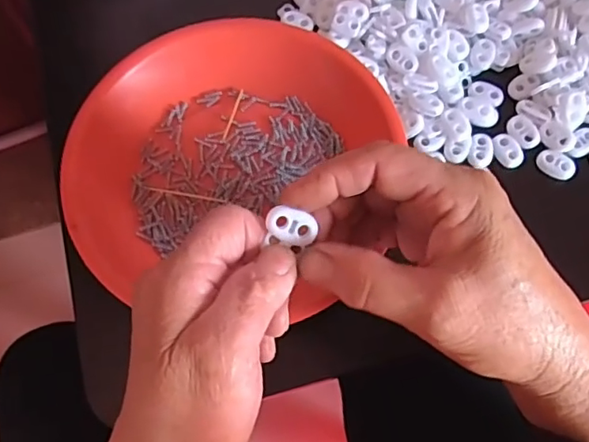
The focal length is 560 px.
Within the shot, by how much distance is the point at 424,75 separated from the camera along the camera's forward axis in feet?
1.171

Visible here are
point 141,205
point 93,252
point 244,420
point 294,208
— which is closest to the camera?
point 244,420

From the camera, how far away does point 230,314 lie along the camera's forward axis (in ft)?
0.667

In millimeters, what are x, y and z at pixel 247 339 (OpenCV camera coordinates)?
(-17, 43, 202)

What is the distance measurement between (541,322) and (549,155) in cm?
16.5

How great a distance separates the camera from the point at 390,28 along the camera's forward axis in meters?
0.361

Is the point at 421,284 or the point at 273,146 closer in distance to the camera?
the point at 421,284

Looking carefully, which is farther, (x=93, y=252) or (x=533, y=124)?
(x=533, y=124)

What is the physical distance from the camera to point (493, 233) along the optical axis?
0.213 meters

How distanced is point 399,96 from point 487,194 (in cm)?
15.7

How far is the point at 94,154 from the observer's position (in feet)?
1.084

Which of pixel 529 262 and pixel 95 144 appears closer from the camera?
pixel 529 262

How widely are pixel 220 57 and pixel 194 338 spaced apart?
0.227 meters

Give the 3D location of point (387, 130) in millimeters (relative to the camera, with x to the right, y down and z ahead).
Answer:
(55, -54, 334)

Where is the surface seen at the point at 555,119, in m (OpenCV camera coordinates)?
(0.161, -0.062, 0.347)

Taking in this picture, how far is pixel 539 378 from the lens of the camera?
222 millimetres

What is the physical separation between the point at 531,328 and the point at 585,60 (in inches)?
8.73

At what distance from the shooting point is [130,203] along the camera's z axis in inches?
13.23

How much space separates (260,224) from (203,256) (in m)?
0.032

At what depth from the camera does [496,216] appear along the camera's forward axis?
0.213 m

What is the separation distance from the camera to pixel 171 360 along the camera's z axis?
196 mm

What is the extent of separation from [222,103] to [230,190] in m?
0.064

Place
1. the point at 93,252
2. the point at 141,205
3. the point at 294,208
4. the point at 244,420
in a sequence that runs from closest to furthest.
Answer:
the point at 244,420 < the point at 294,208 < the point at 93,252 < the point at 141,205
